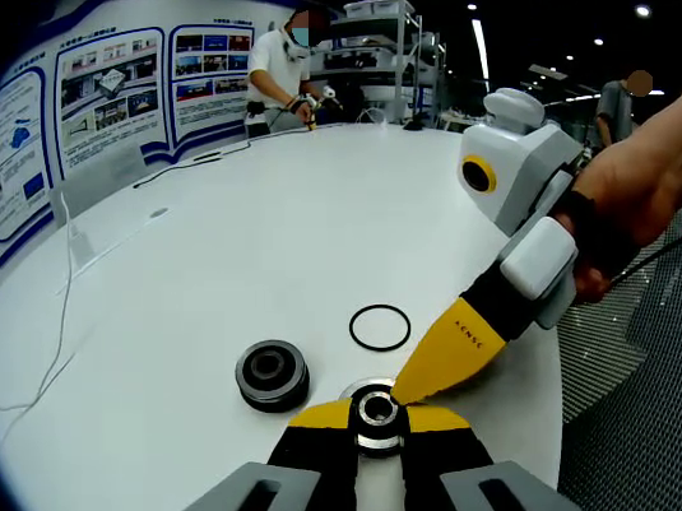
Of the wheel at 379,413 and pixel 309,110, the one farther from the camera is pixel 309,110.
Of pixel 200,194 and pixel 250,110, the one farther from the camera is pixel 250,110.
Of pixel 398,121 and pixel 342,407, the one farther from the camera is pixel 398,121.
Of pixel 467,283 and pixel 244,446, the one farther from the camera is pixel 467,283.
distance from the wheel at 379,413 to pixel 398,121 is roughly 251.1 cm
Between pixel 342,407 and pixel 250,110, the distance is 176.6 cm.
